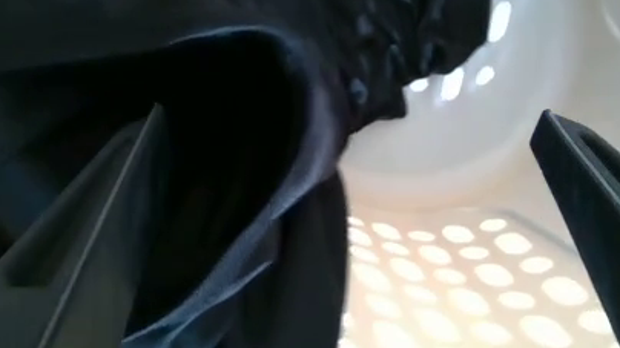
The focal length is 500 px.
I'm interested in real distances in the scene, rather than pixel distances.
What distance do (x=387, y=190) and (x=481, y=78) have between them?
0.458 ft

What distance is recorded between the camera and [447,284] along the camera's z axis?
0.33 metres

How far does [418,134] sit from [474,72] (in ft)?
0.26

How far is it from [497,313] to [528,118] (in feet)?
0.78

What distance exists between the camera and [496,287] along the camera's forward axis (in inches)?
12.72

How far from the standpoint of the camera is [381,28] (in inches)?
16.91

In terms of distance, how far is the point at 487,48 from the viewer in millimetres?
464

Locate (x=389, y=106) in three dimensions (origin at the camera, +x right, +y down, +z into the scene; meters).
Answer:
(0.072, -0.062, 0.453)

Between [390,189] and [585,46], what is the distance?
21.5cm

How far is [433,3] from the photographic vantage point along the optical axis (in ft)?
1.44

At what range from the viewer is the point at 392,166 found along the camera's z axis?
1.580ft

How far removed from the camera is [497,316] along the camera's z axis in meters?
0.29

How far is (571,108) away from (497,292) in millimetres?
211

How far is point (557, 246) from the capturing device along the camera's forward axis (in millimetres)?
353

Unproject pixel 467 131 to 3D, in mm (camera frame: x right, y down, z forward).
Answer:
(152, -42, 480)

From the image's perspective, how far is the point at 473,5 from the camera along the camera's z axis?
0.45 meters

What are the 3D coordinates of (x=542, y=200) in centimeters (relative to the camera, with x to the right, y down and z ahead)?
(18.7, 2.1, 39.9)

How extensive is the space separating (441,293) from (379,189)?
0.592 ft
